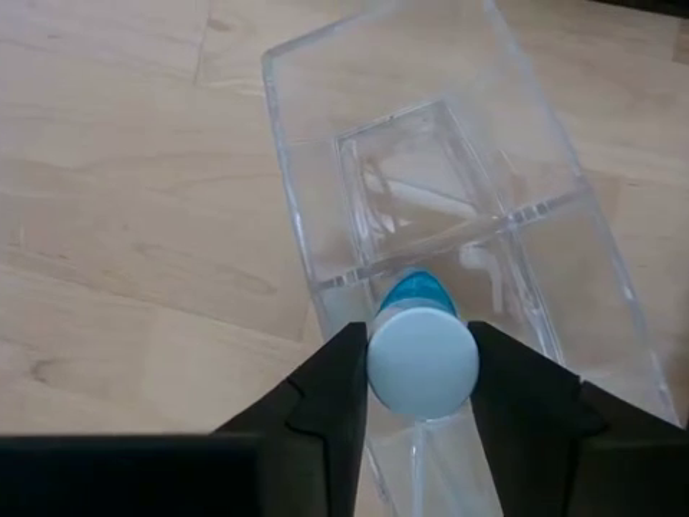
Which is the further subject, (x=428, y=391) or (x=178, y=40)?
(x=178, y=40)

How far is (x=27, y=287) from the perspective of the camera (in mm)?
196

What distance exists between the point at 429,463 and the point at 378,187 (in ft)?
0.35

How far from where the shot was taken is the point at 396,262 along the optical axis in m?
0.17

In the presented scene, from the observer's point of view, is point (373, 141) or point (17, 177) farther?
point (17, 177)

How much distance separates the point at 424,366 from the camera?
8.8cm

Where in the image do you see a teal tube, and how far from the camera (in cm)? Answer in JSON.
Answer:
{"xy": [421, 352], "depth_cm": 8.8}

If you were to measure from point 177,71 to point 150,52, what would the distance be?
0.51 inches

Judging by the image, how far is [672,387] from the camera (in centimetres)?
16.2

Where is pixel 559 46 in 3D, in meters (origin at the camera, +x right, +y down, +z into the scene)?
(0.076, -0.075, 0.159)

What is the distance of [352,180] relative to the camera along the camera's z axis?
0.17m

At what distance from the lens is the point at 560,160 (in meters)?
0.16

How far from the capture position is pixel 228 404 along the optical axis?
0.19 m

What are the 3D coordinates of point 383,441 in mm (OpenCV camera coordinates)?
(15, 71, 178)

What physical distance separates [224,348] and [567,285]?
0.436 ft

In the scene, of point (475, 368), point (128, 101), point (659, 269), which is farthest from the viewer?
point (128, 101)

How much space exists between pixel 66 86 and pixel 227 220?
0.08 metres

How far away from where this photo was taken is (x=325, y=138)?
17.3 centimetres
